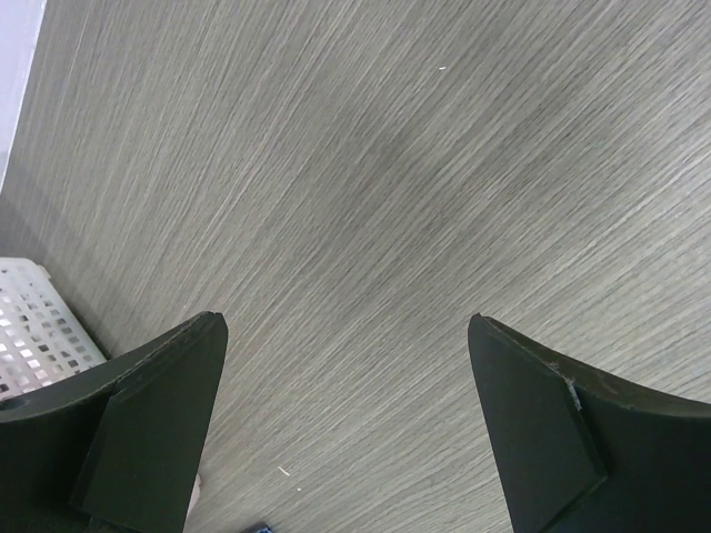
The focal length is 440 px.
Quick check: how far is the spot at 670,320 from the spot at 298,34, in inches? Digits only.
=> 8.9
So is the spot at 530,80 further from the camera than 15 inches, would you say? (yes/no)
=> no
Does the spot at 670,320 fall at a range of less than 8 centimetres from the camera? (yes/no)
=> no
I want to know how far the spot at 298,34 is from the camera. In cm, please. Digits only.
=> 23.1
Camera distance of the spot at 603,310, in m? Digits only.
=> 0.198
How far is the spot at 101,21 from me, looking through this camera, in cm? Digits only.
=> 29.5
